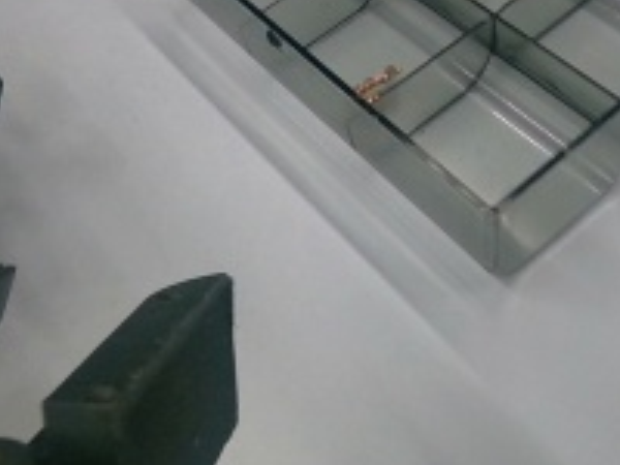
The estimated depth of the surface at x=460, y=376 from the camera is 18.1 cm.
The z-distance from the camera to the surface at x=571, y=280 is 18.7 cm.
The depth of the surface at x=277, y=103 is 24.9 cm.
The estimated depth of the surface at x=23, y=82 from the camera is 28.5 cm.
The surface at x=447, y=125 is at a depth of 22.2 cm.
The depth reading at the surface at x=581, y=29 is 23.2 cm.
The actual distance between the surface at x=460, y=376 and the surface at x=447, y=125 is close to 8.6 cm.
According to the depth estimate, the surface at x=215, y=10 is 26.2 cm from the camera.
